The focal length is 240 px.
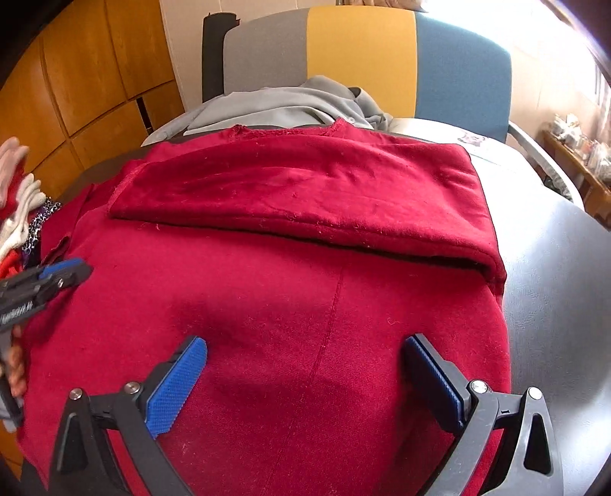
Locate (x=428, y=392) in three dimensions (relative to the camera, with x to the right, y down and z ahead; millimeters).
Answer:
(51, 52, 77)

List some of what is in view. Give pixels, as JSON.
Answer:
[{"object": "grey-yellow-blue chair", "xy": [359, 57]}]

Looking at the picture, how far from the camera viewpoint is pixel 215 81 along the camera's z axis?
0.758m

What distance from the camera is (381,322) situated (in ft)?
0.358

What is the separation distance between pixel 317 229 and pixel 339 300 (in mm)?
44

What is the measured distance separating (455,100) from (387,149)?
2.279 ft

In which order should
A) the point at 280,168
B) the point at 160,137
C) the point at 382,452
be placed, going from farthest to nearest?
the point at 160,137 > the point at 280,168 > the point at 382,452

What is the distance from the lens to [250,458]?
7.1 centimetres

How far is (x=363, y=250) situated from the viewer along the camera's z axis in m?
0.138

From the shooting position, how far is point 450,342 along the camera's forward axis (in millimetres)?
97

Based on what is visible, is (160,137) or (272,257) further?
(160,137)

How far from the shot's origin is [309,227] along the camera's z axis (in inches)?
5.38

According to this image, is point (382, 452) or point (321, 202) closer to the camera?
point (382, 452)

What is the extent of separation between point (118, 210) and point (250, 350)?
215 mm

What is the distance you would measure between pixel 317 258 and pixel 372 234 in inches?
1.37

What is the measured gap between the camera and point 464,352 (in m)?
0.092

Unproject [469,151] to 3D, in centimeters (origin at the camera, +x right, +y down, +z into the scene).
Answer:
(40.1, -28.0, 41.6)

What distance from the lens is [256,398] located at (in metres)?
0.089
